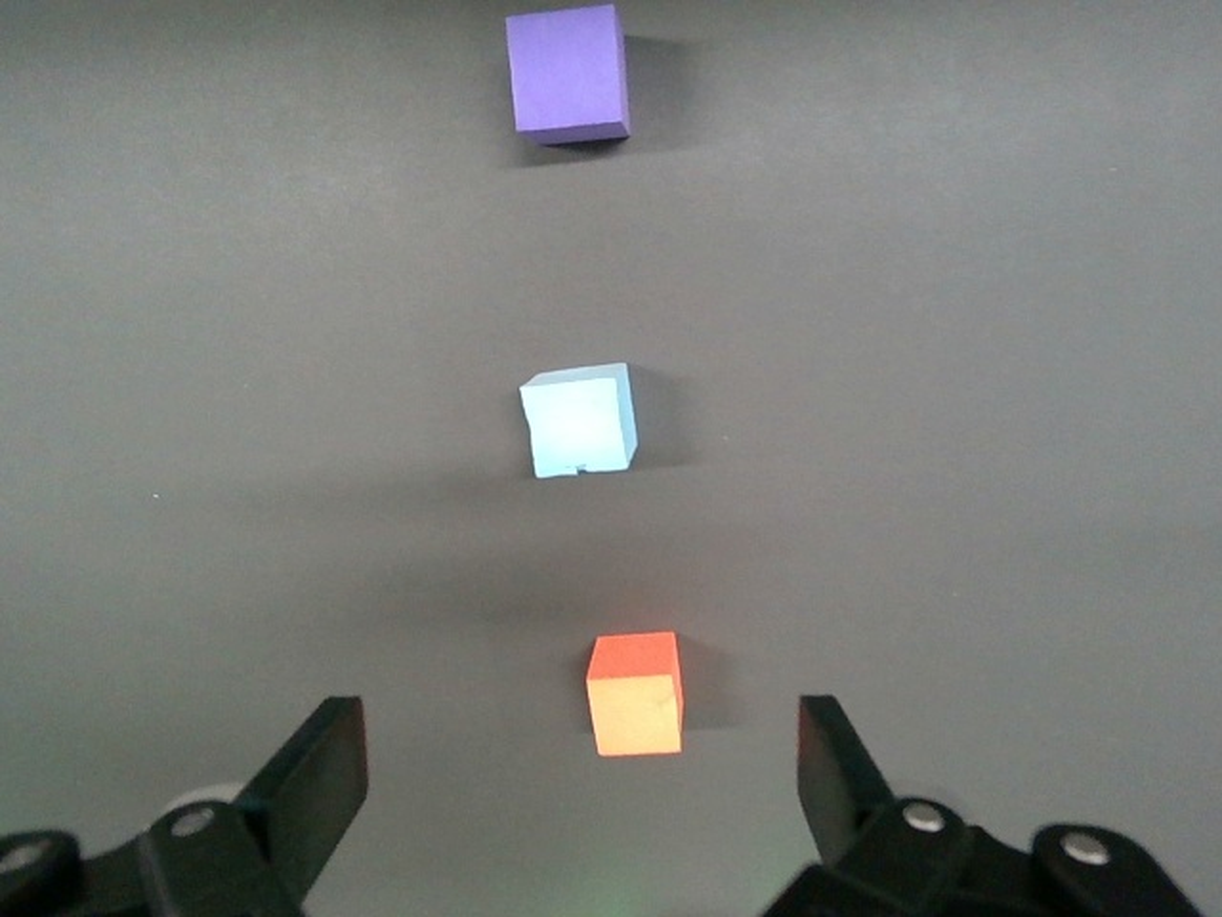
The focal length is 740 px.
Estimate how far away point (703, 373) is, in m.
0.51
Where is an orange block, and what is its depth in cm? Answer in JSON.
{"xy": [634, 698], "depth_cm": 51.4}
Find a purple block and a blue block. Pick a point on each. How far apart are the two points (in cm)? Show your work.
Purple block: at (568, 71), depth ≈ 41.0 cm
Blue block: at (577, 423), depth ≈ 45.7 cm
Difference across the image ≈ 19.4 cm
Depth difference = 45.7 − 41.0 = 4.7 cm
Distance = √(difference across the image² + depth difference²) = √(19.4² + 4.7²) = 20.0 cm
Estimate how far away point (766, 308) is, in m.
0.49
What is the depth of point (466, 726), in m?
0.60
